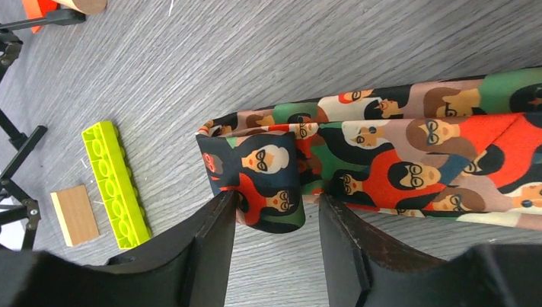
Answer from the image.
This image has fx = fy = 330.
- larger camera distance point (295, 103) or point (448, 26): Point (295, 103)
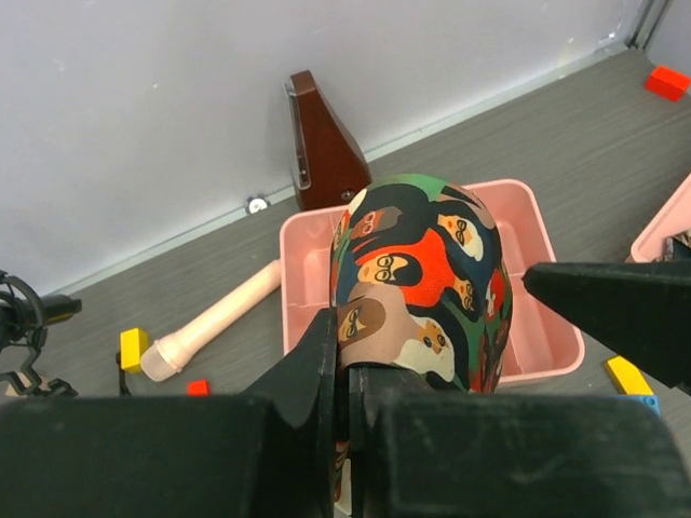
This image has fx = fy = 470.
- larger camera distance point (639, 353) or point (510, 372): Point (510, 372)
